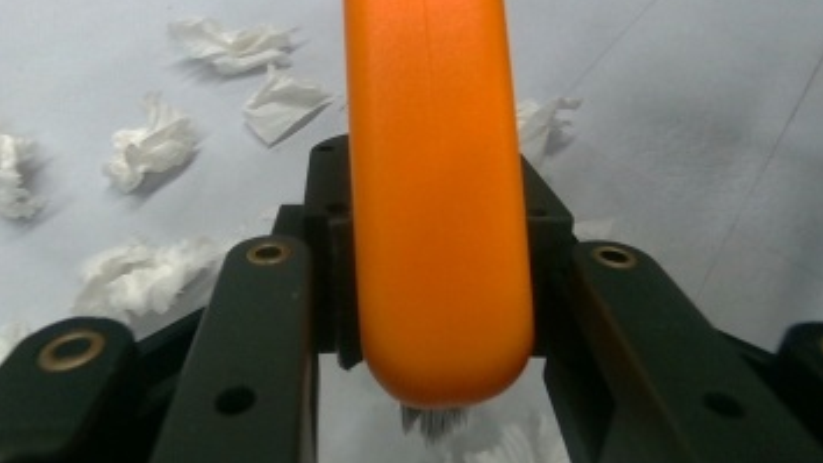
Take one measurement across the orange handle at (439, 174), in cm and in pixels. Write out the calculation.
True size ≈ 2.6 cm
Endpoints: (354, 181), (518, 169)
Size in the image = √((518 - 354)² + (181 - 169)²) = 164 px
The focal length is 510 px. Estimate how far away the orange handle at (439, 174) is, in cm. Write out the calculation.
Depth = focal length · true size / size in the image = 510 · 2.6 / 164 = 8.1 cm
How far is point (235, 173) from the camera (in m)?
0.210
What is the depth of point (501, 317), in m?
0.074
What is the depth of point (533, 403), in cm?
16.4
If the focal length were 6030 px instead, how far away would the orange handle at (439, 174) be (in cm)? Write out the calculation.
Depth = focal length · true size / size in the image = 6030 · 2.6 / 164 = 95.6 cm
